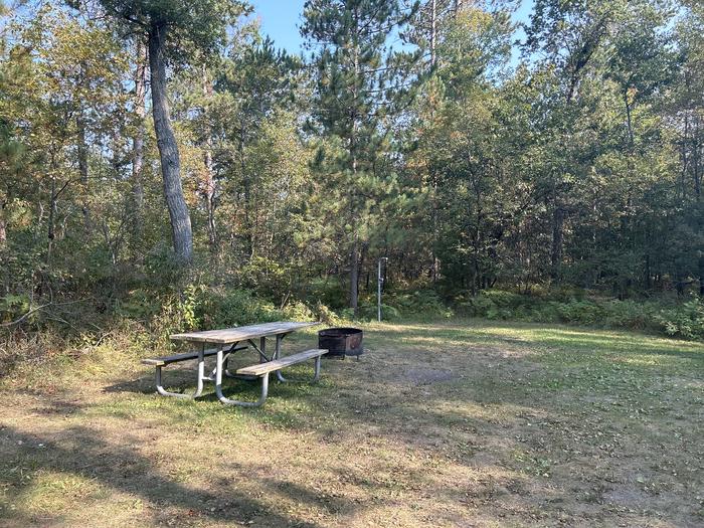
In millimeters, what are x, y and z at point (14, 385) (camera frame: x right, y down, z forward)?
(-3683, 1328, 4984)

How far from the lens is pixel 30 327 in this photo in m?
5.93

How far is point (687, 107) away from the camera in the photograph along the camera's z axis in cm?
1450

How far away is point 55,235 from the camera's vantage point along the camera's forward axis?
7430 millimetres

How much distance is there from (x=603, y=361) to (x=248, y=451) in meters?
5.81

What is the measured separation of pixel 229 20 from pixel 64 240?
5.66 metres

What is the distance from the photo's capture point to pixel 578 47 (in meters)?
16.1

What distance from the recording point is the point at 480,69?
18.7 metres

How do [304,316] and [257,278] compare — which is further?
[257,278]

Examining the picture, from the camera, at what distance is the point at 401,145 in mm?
12844

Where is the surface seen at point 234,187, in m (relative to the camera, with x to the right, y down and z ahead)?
(-3.91, -2.55, 15.25)

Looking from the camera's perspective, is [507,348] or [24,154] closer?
[24,154]

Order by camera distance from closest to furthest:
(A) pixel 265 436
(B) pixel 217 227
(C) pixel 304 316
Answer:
1. (A) pixel 265 436
2. (C) pixel 304 316
3. (B) pixel 217 227

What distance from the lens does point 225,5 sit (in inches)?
345

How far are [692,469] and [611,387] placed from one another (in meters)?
2.26

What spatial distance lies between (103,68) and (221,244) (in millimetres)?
7002

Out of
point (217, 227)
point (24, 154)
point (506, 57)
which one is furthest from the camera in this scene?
point (506, 57)

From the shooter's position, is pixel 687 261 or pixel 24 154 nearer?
pixel 24 154

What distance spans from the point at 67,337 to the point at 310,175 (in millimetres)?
8612

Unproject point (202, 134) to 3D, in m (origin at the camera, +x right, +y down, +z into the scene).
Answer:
(-5.20, -4.52, 15.90)

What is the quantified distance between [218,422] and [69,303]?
3628mm

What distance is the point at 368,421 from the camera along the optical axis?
4.17 m

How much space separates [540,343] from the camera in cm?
861
